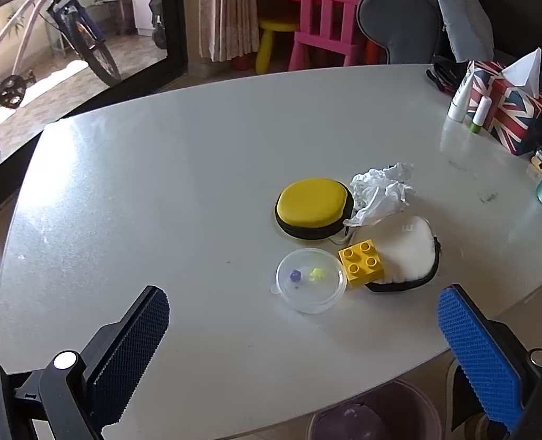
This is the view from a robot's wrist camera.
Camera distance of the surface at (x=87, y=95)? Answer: 145 cm
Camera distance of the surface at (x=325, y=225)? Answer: 30 cm
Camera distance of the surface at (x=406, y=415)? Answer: 48 cm
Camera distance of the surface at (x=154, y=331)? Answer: 10 cm
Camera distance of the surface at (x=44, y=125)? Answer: 129 cm
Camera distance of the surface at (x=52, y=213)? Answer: 36 cm
